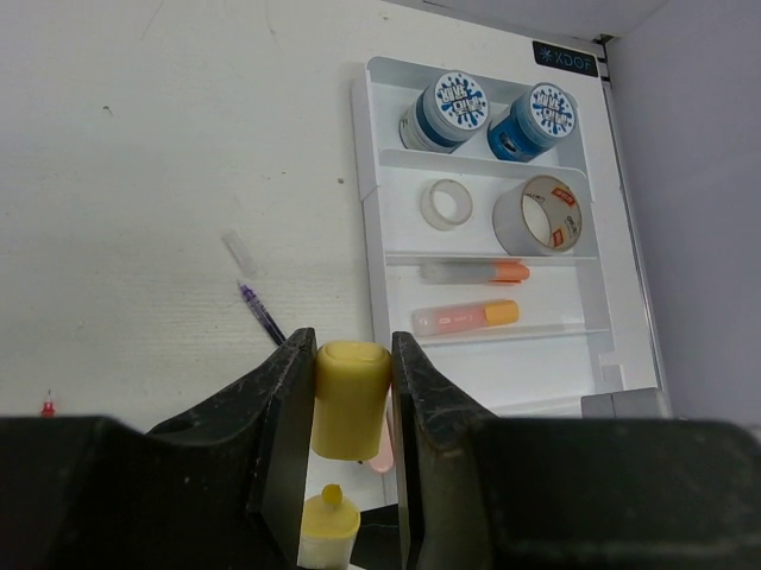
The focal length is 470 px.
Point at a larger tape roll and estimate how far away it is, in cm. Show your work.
Pixel: (548, 214)
Edge pixels: (492, 215), (580, 215)
Span in the image = 580 - 492 = 88 px
True span ≈ 9.5 cm
Depth = focal length × true span / span in the image = 470 × 9.5 / 88 = 50.7 cm
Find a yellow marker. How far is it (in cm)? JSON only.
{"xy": [352, 374], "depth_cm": 13.7}
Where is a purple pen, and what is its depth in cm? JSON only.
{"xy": [252, 299], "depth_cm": 39.6}
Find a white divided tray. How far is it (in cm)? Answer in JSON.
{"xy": [535, 365], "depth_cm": 49.6}
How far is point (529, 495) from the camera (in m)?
0.03
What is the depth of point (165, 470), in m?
0.05
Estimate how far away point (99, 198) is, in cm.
37.0
